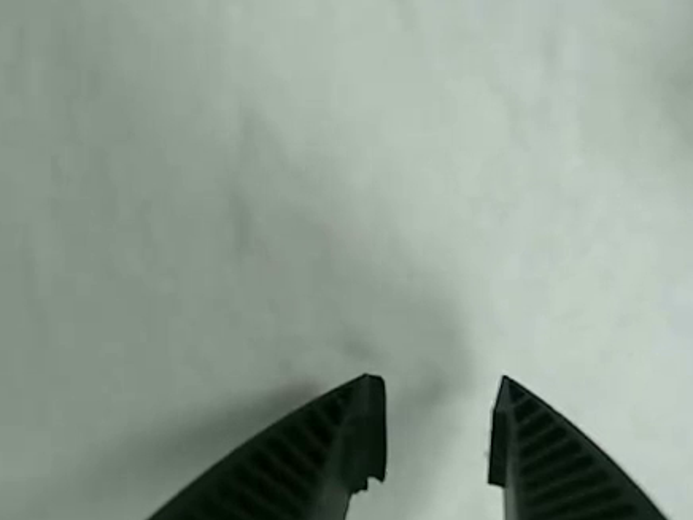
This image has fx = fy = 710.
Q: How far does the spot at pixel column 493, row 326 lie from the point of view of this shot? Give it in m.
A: 0.132
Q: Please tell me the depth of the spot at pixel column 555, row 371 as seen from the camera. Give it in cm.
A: 13.2
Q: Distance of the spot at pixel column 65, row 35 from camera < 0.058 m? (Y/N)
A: N.
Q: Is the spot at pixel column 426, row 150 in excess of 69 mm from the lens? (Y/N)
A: Y.
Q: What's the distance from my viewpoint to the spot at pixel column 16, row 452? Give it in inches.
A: 5.1
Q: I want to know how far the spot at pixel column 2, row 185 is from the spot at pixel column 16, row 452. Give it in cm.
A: 4.6
